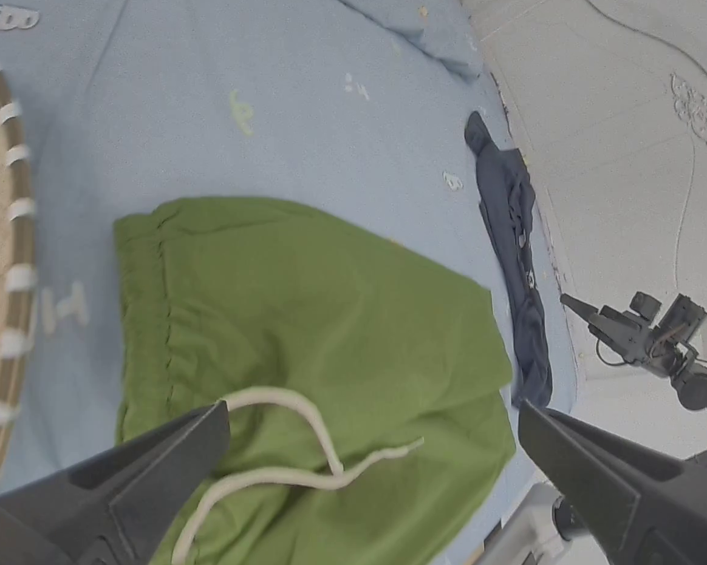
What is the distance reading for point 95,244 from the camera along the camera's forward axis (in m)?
0.174

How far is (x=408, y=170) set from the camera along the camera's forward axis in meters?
0.430

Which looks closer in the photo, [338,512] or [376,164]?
[338,512]

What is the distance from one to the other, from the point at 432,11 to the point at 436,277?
0.615 m

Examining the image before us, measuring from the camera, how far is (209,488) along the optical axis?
6.14 inches

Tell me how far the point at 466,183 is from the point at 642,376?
2.492 ft

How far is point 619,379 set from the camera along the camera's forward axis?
70.8cm

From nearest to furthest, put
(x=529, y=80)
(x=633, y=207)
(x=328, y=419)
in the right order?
(x=328, y=419)
(x=633, y=207)
(x=529, y=80)

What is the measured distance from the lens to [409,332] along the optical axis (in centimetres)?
30.6

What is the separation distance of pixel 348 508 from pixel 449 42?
2.826 ft

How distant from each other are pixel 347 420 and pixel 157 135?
0.861 feet

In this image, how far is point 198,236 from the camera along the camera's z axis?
206 millimetres

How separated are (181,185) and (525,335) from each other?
0.584 metres

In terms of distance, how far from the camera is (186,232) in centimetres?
20.1

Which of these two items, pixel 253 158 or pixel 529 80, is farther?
pixel 529 80

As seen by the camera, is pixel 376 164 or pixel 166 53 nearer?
pixel 166 53

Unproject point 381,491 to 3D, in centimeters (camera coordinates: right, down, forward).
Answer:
(2.2, 18.6, 25.2)

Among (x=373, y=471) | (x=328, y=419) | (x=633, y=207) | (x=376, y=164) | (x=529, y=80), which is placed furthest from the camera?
(x=529, y=80)

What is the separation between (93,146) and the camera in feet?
0.584

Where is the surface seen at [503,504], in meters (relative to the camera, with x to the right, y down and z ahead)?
(0.232, 0.361, 0.412)

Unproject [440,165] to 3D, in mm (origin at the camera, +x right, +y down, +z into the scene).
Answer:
(148, -198, 500)

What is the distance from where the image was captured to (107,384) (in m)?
0.166

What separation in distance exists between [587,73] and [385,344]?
108.4 cm
